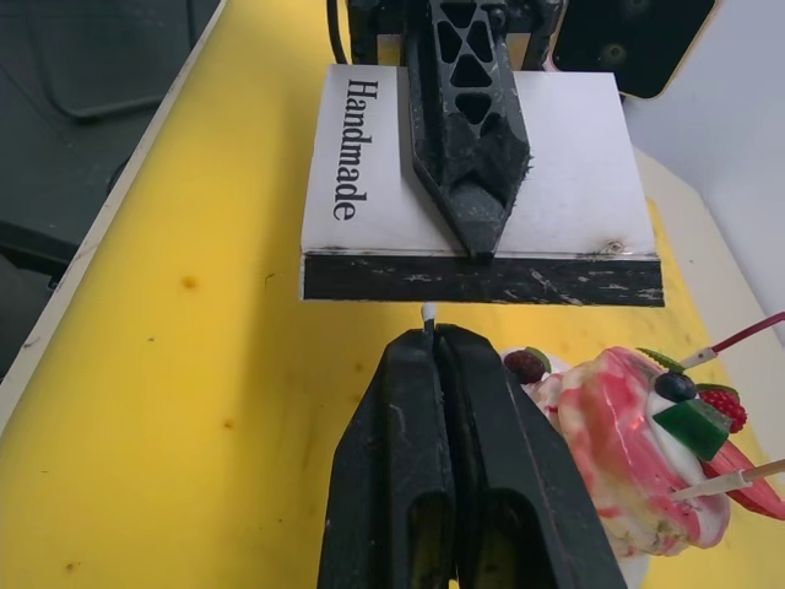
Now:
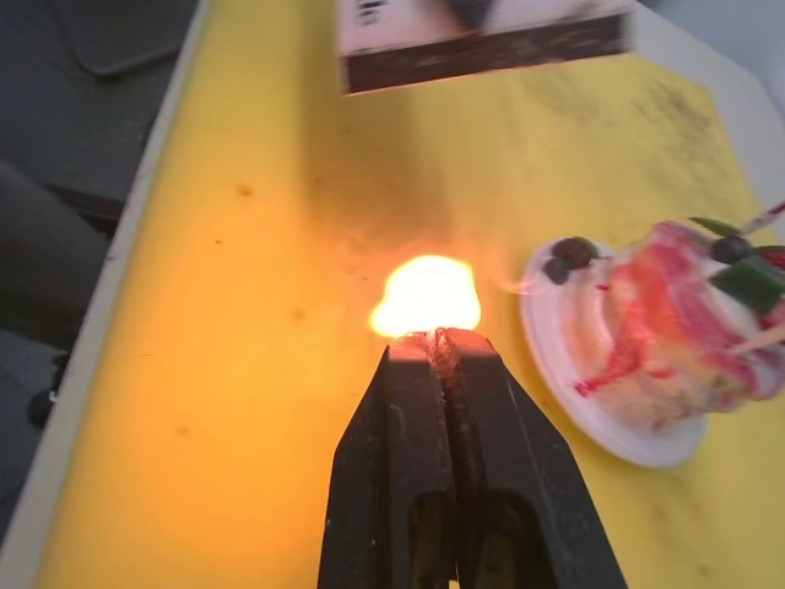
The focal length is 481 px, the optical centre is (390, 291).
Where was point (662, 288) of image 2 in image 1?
[610, 422]
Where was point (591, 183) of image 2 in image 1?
hidden
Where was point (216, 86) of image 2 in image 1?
[178, 168]
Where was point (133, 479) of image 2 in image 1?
out of view
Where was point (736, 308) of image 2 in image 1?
[680, 450]
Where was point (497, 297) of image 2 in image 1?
hidden
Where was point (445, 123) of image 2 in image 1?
hidden
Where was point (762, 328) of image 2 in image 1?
[705, 474]
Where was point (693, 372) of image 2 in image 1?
[638, 514]
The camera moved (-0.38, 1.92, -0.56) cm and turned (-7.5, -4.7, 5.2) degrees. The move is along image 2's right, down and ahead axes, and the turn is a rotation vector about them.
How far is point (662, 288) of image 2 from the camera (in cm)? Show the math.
Match in image 1: (610, 422)
Lens distortion: small
Corrected for the turn = (610, 422) rotated by (7.5, 4.7, -5.2) degrees = (662, 338)
Parallax in y = 338 - 288 = 50 px
Pixels from centre = 338 - 291 = 47 px
Depth = (focal length * move down - pixels from centre * move ahead) / parallax = (481 * 1.92 - 47 * (-0.56)) / 50 = (923.52 - (-26.32)) / 50 = 949.84 / 50 = 19.0 cm
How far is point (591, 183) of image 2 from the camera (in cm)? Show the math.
Match in image 1: hidden, so can't triangulate
Depth ~ 32.6 cm
